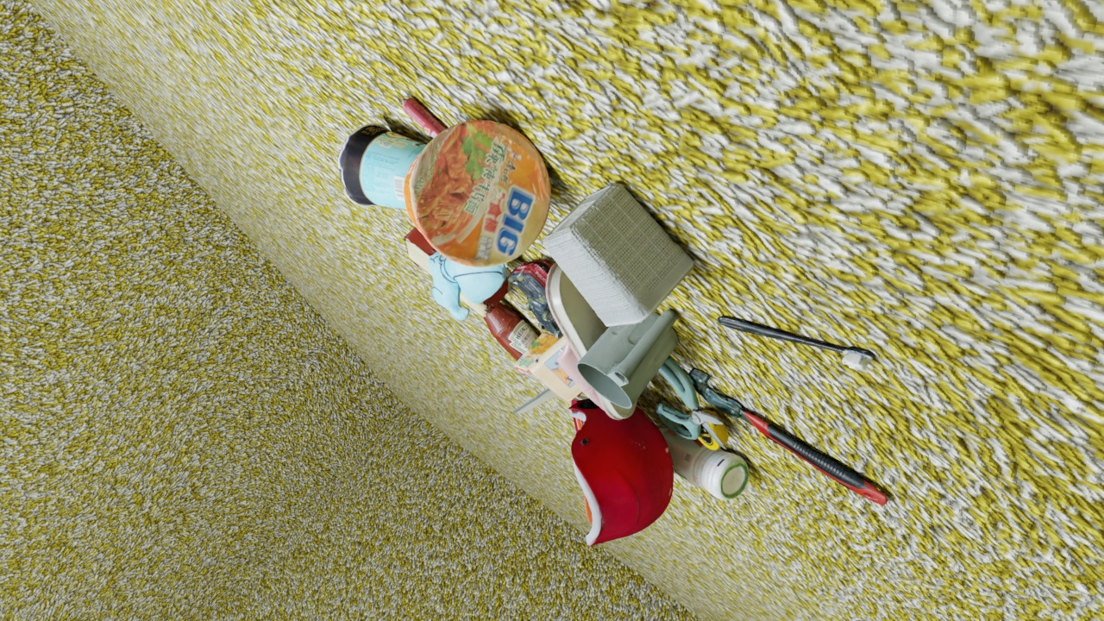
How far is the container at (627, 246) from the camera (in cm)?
79.2
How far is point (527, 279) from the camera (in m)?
1.052
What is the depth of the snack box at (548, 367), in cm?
125.1
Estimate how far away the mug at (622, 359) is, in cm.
94.6
